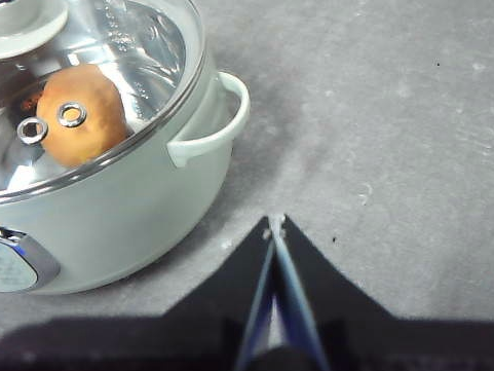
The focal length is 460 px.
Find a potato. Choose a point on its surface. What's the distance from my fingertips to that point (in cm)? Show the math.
Where the fingertips would meet: pixel (274, 227), depth ≈ 13.4 cm
Potato: pixel (80, 127), depth ≈ 32.9 cm
Forward = object depth - fingertip depth = 32.9 - 13.4 = 19.5 cm
Right of the fingertips ≈ -13.8 cm
Down from the fingertips ≈ -3.3 cm
Straight-line distance = √(forward² + right² + down²) = √(19.5² + (-13.8)² + (-3.3)²) = 24.1 cm
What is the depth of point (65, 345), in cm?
5.3
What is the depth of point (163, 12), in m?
0.372
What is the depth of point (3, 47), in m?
0.283
